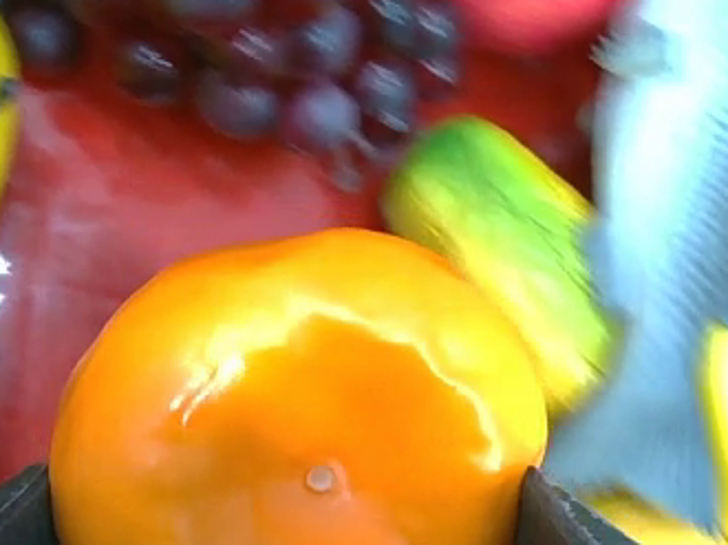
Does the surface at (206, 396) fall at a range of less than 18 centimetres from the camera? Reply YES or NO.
YES

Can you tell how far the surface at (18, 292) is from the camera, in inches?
The depth is 9.6 inches.

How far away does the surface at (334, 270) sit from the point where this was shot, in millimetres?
Roughly 128 millimetres from the viewpoint.

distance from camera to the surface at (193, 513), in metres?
The surface at (193, 513) sits about 0.119 metres away.

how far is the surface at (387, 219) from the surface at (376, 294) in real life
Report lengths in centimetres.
It's about 14.4 centimetres.

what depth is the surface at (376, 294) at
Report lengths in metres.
Approximately 0.126 metres.

